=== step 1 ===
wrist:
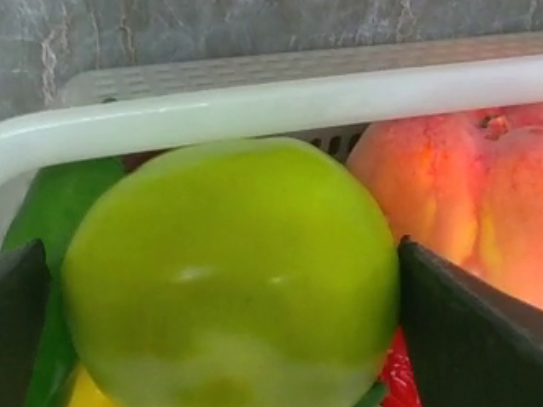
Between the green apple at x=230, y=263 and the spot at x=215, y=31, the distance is 15.2 centimetres.
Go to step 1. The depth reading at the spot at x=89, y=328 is 12.9 centimetres.
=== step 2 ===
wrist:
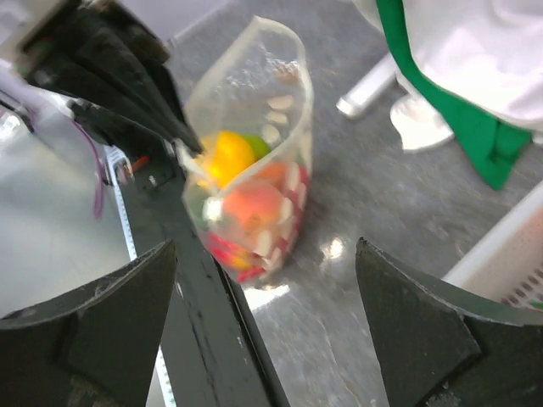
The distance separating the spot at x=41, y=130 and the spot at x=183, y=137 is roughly 66.7 centimetres.
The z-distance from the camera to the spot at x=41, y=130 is 74.7 centimetres.
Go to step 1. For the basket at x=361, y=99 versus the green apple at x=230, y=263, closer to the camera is the green apple.
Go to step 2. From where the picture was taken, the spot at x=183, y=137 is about 26.9 centimetres away.
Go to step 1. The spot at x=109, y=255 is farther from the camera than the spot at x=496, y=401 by 2.5 centimetres.
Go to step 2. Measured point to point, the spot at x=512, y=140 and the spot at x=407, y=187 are 12.3 centimetres apart.
